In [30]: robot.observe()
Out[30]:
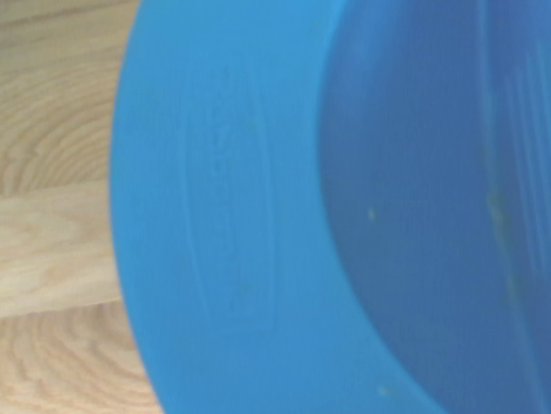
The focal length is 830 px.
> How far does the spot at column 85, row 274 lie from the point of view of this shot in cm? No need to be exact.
I'd say 34 cm.
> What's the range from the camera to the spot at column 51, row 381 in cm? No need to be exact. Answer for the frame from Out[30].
The depth is 33 cm.
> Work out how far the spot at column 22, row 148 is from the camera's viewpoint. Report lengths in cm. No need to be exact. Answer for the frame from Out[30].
Looks like 35 cm.
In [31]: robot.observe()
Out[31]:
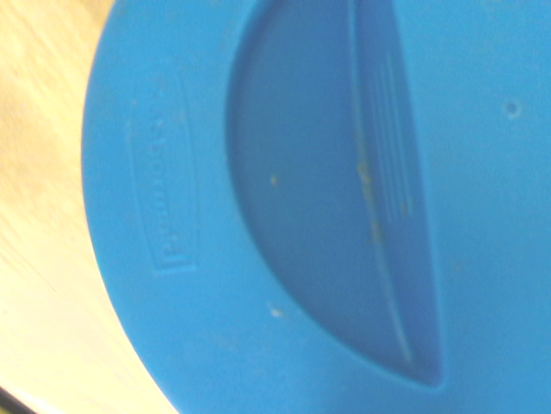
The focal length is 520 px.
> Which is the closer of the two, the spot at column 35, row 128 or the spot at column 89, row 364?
The nearer one is the spot at column 35, row 128.
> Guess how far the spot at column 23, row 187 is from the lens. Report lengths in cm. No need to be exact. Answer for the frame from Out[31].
That's 32 cm.
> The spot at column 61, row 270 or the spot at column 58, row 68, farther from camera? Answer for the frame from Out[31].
I think the spot at column 61, row 270.
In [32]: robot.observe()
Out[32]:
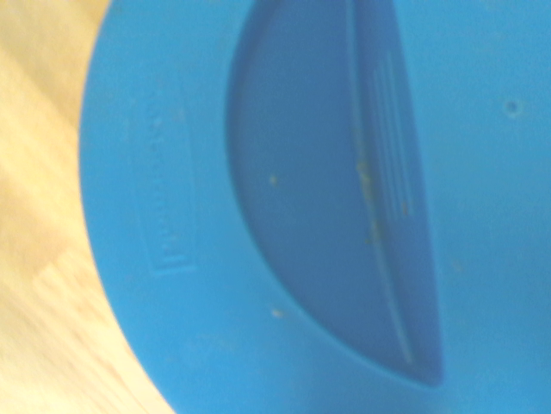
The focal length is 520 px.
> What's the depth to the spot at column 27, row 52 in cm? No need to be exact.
Roughly 36 cm from the viewpoint.
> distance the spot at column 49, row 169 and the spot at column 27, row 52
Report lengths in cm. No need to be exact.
Roughly 8 cm.
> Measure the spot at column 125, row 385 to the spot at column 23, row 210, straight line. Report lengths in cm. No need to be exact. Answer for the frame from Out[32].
Around 17 cm, point to point.
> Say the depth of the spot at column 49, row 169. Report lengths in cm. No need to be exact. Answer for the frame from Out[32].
The camera is 38 cm from the spot at column 49, row 169.
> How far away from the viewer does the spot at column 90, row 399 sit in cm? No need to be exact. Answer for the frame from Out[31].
The spot at column 90, row 399 sits about 41 cm away.
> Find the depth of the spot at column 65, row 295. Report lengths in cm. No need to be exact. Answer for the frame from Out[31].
Maybe 36 cm.
